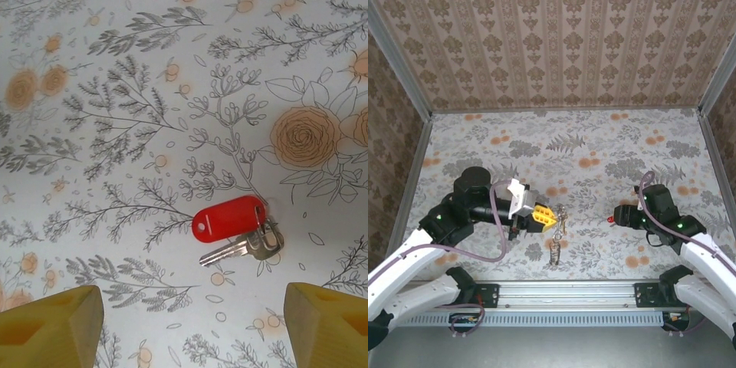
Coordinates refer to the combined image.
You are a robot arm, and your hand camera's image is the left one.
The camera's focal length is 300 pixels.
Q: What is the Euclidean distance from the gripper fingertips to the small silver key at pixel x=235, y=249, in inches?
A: 4 in
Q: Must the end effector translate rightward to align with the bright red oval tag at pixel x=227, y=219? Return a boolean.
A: true
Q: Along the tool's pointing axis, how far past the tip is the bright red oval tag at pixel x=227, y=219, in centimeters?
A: 9 cm
